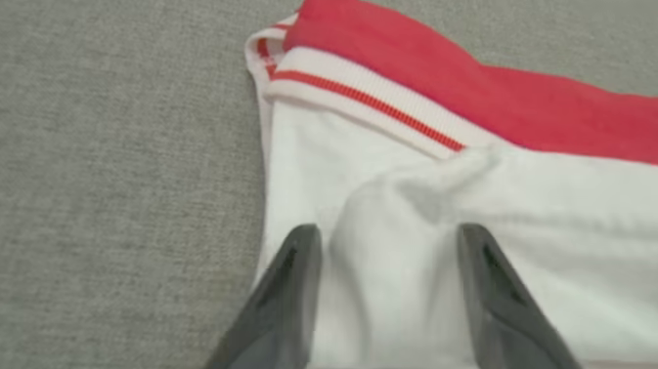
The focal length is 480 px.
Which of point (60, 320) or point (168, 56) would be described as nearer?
point (60, 320)

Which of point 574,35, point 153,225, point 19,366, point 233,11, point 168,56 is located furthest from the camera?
point 574,35

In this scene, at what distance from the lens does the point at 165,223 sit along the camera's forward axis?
0.121 metres

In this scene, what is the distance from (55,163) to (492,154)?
107 mm

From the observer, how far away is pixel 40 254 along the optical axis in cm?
11.3

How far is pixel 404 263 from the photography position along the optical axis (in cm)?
10.1

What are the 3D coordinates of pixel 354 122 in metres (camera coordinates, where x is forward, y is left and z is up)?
(0.130, -0.007, 0.017)

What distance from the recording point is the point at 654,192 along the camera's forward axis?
0.105 metres

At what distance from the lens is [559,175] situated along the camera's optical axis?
0.109 meters

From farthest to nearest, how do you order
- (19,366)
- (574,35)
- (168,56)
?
1. (574,35)
2. (168,56)
3. (19,366)

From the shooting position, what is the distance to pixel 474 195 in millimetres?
108

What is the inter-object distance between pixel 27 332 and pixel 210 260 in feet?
0.123

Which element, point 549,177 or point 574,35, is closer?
point 549,177

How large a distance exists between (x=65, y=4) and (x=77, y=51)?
0.080 feet

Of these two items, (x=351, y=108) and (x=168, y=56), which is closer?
(x=351, y=108)

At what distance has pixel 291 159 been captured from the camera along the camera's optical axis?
12.6cm

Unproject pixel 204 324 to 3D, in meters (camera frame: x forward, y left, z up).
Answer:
(0.107, 0.026, -0.030)

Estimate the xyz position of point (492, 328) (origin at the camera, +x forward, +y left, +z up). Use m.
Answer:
(0.082, -0.029, -0.026)

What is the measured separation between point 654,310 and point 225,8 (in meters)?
0.165

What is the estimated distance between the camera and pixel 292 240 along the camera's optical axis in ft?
0.323

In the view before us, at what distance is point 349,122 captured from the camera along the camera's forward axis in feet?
0.428

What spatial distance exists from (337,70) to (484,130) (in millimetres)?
46
